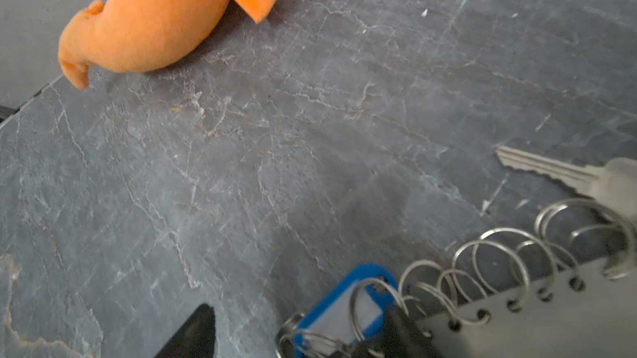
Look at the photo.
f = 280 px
**Seen from in front of a backlit sign showing this photo, does the blue tag seen at <367, 271> appear to the right or left of the silver key seen at <553, 169>? Format: JSON**
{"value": "left"}

**If the silver key seen at <553, 169> were reflected across the gripper in the camera view, which side of the gripper would it end up on, left or right? Format: JSON**
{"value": "left"}

**If you spun the picture half a turn, which of the silver key seen at <553, 169> or the blue tag seen at <367, 271> would sit higher in the frame? Format: JSON**
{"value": "the blue tag"}

